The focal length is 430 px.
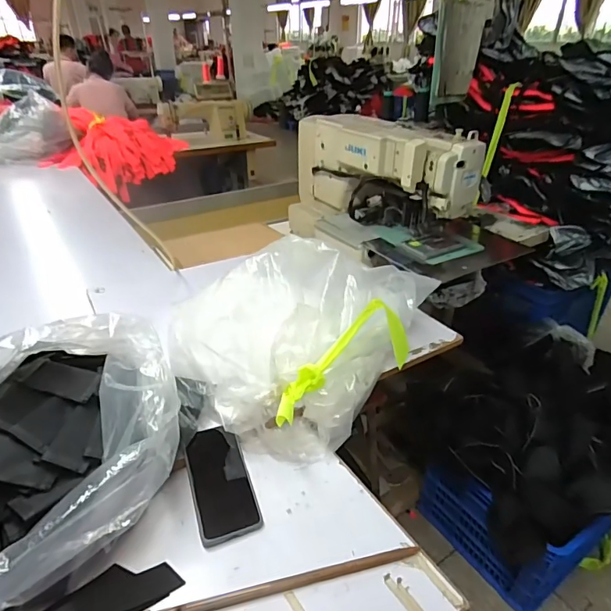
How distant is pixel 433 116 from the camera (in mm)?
1598

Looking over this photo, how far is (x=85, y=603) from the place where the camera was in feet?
1.52

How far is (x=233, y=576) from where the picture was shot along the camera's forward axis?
50.5cm

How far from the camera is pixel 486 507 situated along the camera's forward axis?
1.08 metres

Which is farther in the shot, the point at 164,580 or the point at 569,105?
the point at 569,105

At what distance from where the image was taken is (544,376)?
123.0 cm

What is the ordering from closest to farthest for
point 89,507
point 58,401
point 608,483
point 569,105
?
1. point 89,507
2. point 58,401
3. point 608,483
4. point 569,105

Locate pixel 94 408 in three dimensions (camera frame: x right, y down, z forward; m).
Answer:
(-0.272, 0.133, 0.559)

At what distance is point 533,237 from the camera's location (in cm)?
139.9

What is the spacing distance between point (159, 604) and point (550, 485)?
36.05 inches

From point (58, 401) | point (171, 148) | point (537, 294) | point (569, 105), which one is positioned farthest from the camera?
point (171, 148)

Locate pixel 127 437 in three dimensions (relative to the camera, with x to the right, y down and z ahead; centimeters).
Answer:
(-21.0, 15.6, 51.3)

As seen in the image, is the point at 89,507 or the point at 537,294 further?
the point at 537,294

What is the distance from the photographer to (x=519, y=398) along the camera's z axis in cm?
127.1

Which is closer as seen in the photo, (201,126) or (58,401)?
(58,401)

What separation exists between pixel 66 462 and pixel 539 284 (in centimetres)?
159.7

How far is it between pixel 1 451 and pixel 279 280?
412 millimetres

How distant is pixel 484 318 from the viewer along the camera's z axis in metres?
1.70

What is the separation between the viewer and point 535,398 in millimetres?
1142

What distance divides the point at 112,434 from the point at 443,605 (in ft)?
1.42

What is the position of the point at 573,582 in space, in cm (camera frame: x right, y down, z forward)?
(73.6, 76.1, 115.1)

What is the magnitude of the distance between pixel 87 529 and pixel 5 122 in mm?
2395

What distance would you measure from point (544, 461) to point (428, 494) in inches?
15.74
